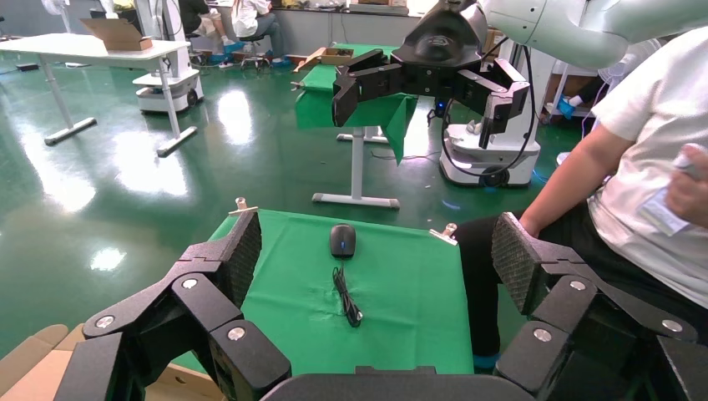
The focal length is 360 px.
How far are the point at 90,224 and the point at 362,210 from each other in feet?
5.076

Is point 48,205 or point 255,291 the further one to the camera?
point 48,205

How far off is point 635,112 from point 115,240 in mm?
2234

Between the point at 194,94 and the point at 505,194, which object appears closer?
the point at 505,194

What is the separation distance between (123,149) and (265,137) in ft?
3.544

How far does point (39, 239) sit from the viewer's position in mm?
1905

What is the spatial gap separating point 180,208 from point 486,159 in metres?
1.920

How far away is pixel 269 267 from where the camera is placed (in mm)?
766

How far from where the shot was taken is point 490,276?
837 millimetres

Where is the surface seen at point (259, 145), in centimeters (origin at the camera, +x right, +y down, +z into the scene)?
(-77.7, -48.0, 295.2)

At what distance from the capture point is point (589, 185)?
0.712m

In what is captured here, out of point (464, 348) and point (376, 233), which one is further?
point (376, 233)

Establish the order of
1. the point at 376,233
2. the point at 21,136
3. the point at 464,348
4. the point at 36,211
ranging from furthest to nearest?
the point at 21,136, the point at 36,211, the point at 376,233, the point at 464,348

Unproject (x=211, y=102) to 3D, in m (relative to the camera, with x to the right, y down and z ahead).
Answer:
(-1.477, -1.057, 3.731)

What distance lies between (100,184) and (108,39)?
3.207ft

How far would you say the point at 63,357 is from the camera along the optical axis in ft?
1.873

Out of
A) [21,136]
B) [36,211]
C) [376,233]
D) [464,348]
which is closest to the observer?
[464,348]

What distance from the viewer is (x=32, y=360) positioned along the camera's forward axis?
573 millimetres

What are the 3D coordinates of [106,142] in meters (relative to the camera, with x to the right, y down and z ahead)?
(-1.985, -0.498, 2.877)

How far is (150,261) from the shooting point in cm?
181.8

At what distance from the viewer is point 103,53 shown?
246.0cm

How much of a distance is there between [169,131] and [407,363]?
10.303 ft

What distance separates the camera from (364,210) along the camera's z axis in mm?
2191
